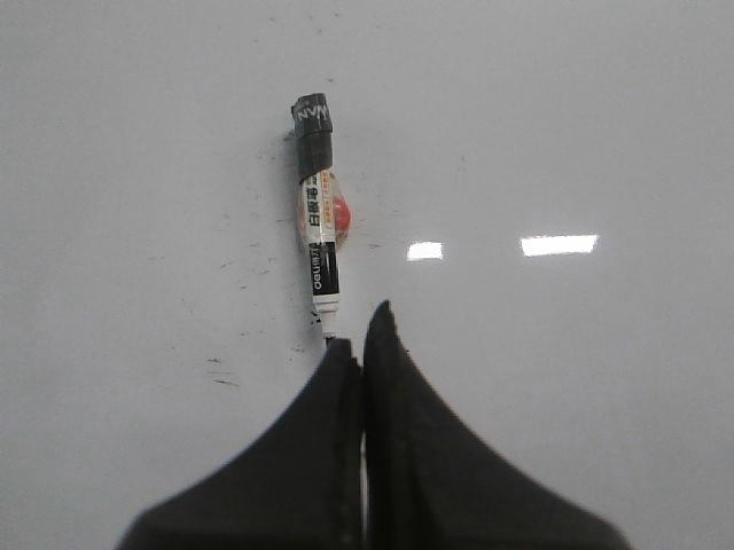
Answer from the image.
Please compare the point at (591,531) and the point at (340,72) and say which is nearer to the camera.
a) the point at (591,531)
b) the point at (340,72)
a) the point at (591,531)
what is distance of the point at (181,237) to the camera
a) 0.164 m
b) 0.343 m
b) 0.343 m
Distance from camera: which is greater, the point at (379,382) or the point at (668,402)?
a) the point at (379,382)
b) the point at (668,402)
b) the point at (668,402)
Please tell me the depth of the point at (623,366) as seen from the camera.
a) 0.186 m
b) 0.323 m
b) 0.323 m
In this picture, how far from the camera is the point at (71,371)?
a) 0.167 m
b) 0.238 m
c) 0.338 m
c) 0.338 m
